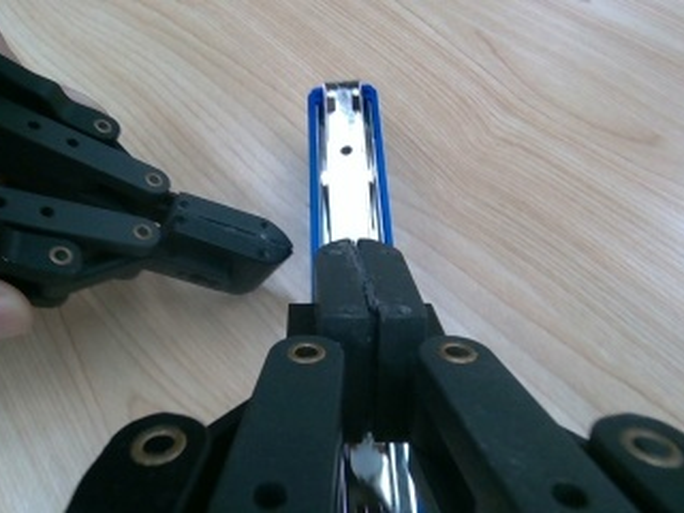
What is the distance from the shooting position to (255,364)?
0.522 ft

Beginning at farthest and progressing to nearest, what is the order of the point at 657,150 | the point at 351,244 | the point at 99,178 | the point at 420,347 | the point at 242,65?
1. the point at 242,65
2. the point at 657,150
3. the point at 99,178
4. the point at 351,244
5. the point at 420,347

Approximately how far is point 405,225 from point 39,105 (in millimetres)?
127

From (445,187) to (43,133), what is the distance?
0.142 metres

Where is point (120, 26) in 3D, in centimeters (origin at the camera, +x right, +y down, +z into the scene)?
(-12.1, -12.6, 24.6)

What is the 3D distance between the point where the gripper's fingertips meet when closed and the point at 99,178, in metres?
0.078

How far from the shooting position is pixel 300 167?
0.651 feet

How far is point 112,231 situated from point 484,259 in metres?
0.127

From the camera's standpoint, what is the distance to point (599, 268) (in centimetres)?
17.4

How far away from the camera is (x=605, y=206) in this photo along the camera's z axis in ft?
0.611

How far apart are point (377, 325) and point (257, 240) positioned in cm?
7.6

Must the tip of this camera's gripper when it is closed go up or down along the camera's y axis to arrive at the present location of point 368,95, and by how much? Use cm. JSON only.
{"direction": "up", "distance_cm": 6.4}

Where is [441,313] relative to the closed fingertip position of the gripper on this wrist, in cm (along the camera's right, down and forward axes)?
(3.2, 1.4, 5.4)

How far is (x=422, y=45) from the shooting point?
0.232 metres

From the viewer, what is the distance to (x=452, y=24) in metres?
0.239

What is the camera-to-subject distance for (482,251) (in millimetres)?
178

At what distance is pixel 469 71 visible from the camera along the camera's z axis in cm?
22.3

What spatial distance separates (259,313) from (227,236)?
40 millimetres

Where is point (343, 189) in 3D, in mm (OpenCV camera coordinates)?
(0, -20, 141)

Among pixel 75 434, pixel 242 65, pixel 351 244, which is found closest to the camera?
pixel 351 244

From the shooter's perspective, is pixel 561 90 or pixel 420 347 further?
pixel 561 90

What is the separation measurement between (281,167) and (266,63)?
0.067 metres

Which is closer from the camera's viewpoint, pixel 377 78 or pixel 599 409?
pixel 599 409

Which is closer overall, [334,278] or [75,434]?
[334,278]

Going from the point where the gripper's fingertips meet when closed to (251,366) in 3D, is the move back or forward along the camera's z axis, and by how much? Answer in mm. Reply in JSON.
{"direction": "forward", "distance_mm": 46}

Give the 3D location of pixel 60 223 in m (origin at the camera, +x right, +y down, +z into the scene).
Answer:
(-0.070, -0.008, 0.111)

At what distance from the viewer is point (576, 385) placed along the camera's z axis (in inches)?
6.08
